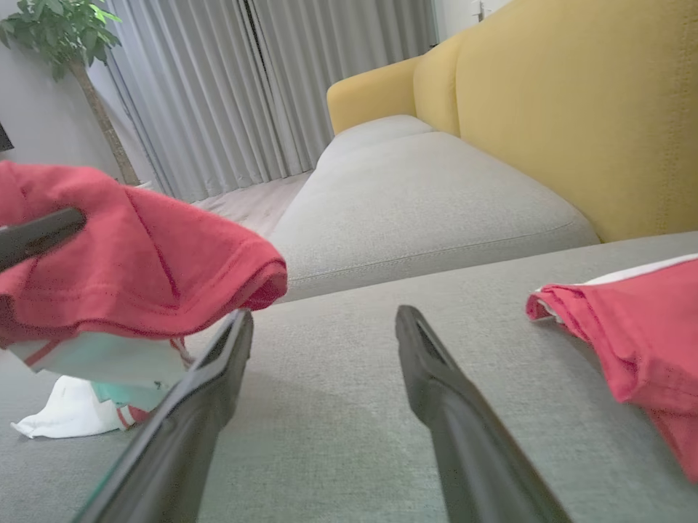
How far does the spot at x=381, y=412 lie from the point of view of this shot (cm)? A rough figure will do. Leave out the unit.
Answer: 21
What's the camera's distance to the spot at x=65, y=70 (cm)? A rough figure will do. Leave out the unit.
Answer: 267
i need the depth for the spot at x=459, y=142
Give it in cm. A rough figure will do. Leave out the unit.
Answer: 113
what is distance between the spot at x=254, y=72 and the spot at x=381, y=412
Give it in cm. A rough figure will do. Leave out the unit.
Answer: 362
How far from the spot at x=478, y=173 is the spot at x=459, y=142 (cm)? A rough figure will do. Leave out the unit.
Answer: 43
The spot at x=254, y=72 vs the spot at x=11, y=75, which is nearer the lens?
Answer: spot at x=11, y=75
